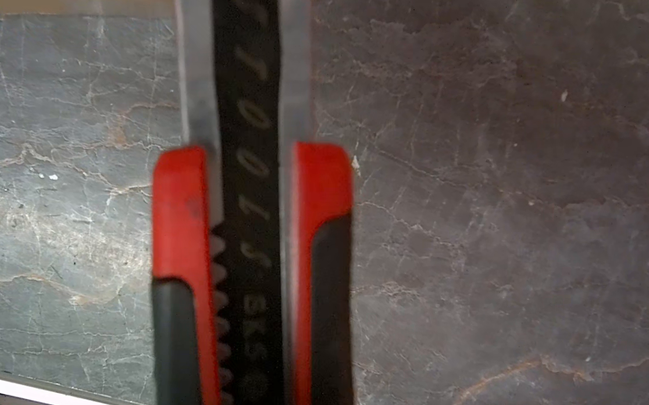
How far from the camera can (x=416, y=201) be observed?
0.859 feet

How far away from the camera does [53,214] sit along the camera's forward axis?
19.3 cm

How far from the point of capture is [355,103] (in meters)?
0.234

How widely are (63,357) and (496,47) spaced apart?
310mm

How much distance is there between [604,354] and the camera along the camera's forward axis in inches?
13.59

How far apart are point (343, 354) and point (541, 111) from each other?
10.19 inches

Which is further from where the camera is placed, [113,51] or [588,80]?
[588,80]

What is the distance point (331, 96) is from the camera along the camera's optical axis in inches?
9.01

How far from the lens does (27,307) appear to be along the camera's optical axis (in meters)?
0.198

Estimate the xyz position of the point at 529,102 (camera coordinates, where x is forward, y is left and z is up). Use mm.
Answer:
(271, -123, 57)

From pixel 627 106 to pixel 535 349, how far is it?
16.8cm

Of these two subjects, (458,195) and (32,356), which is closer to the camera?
(32,356)

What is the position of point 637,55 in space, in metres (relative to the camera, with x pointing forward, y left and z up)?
(0.287, -0.191, 0.085)

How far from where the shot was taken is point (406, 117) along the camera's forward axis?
0.247 meters

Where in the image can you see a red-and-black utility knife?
(253, 238)

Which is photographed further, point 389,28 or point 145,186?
point 389,28

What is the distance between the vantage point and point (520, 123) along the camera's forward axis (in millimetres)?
272

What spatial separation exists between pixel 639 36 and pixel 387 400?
273mm
